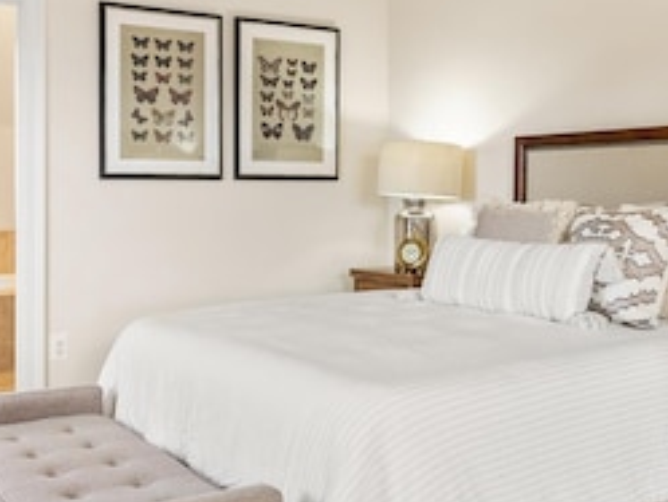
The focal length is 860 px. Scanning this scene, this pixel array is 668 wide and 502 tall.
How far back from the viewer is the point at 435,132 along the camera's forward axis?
4768mm

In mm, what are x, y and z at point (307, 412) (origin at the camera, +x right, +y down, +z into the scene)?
(-66, 366, 2027)

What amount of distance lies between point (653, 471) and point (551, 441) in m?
0.38

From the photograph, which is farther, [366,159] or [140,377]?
[366,159]

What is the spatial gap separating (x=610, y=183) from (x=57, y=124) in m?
2.51

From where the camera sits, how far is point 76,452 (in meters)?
2.33

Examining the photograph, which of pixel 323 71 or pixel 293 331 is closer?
pixel 293 331

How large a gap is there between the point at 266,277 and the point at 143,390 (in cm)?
201

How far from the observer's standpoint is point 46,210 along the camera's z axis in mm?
3945

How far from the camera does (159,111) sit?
13.9ft

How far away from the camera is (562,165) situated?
402 cm

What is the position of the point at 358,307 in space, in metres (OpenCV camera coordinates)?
(0.08, 0.20, 3.22)

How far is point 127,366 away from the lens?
2.82 meters

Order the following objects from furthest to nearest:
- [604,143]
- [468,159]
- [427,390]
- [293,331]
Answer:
[468,159] → [604,143] → [293,331] → [427,390]

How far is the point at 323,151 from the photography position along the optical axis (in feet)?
16.0

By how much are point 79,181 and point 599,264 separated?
240 cm

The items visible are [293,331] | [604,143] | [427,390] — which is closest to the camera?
[427,390]

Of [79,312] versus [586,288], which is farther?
[79,312]

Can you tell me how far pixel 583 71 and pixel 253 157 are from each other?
172cm

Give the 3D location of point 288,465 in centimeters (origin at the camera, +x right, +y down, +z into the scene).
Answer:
(-11, 49, 204)

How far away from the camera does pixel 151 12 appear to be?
4.18m

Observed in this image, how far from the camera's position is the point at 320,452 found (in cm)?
195

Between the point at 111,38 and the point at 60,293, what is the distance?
4.10 feet
